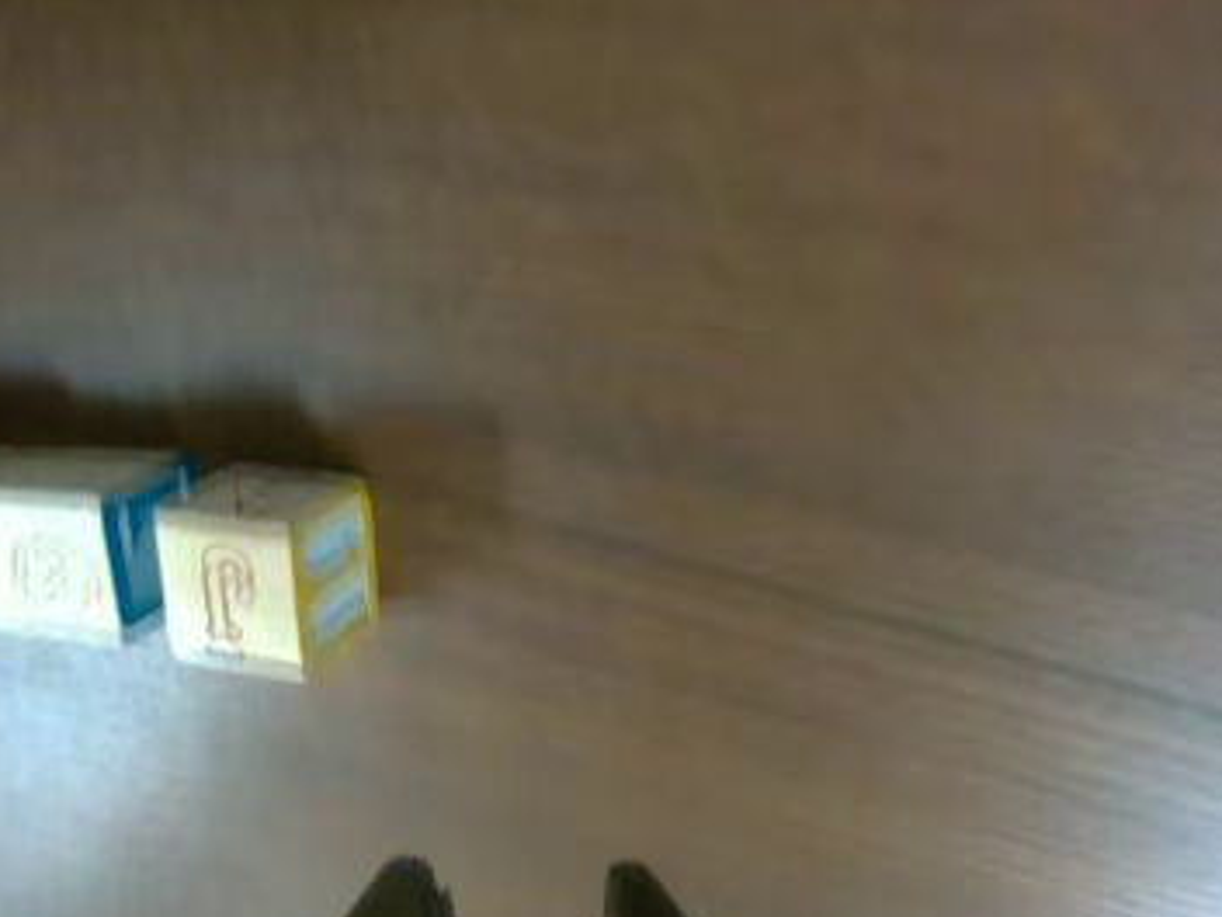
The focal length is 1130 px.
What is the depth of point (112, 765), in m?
0.284
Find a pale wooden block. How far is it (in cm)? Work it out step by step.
Pixel: (269, 529)
Edges: (164, 573), (376, 573)
Apparent span = 376 - 164 = 212 px
True span ≈ 4.2 cm
Depth = focal length × true span / apparent span = 1130 × 4.2 / 212 = 22.4 cm
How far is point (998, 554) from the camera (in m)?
0.188
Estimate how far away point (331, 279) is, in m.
0.218
